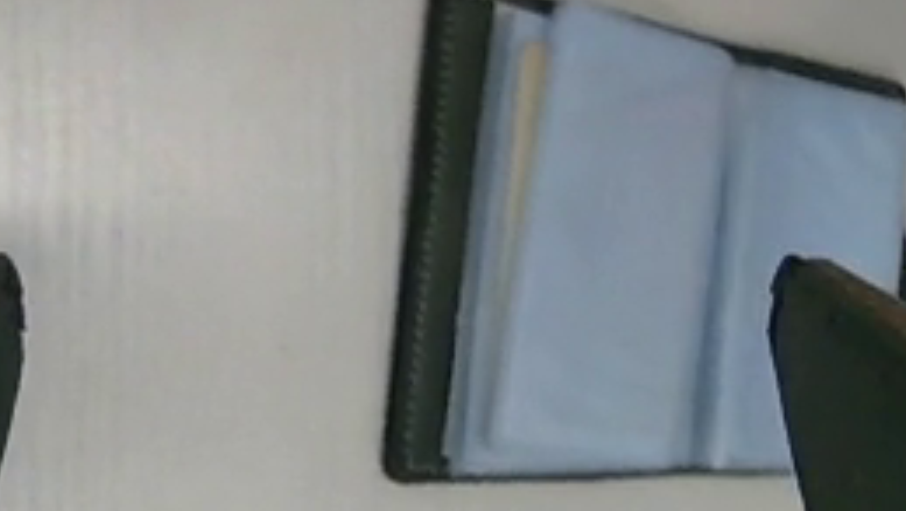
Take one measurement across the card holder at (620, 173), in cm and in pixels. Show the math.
Physical span ~ 9.8 cm
Edge pixels: (727, 471), (769, 53)
Span in the image = sqrt((769 - 727)**2 + (471 - 53)**2) = 420 px
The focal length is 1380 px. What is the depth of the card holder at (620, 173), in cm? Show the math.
Distance = focal length * physical span / span in the image = 1380 * 9.8 / 420 = 32.2 cm
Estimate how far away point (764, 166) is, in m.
0.321
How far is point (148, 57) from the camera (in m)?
0.243
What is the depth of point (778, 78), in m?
0.325
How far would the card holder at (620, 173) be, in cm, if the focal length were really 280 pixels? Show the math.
Distance = focal length * physical span / span in the image = 280 * 9.8 / 420 = 6.5 cm
